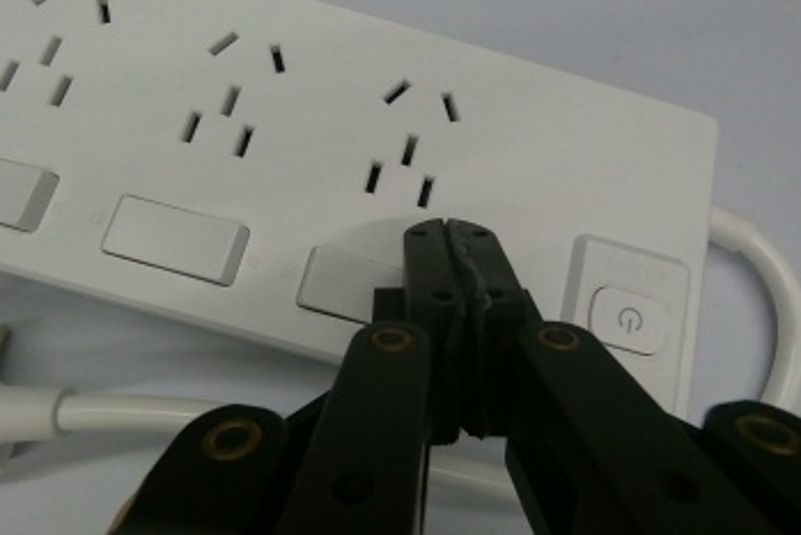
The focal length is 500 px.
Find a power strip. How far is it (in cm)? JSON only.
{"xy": [196, 143], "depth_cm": 11.5}
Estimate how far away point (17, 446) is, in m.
0.119
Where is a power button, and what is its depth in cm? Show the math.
Position in the image: (627, 315)
Opposite edges: (591, 310), (668, 332)
Size in pixels = sqrt((668 - 591)**2 + (332 - 310)**2) = 80 px
True size ~ 1.8 cm
Distance = focal length * true size / size in pixels = 500 * 1.8 / 80 = 11.2 cm
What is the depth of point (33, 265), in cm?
10.5
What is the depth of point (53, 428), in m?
0.100
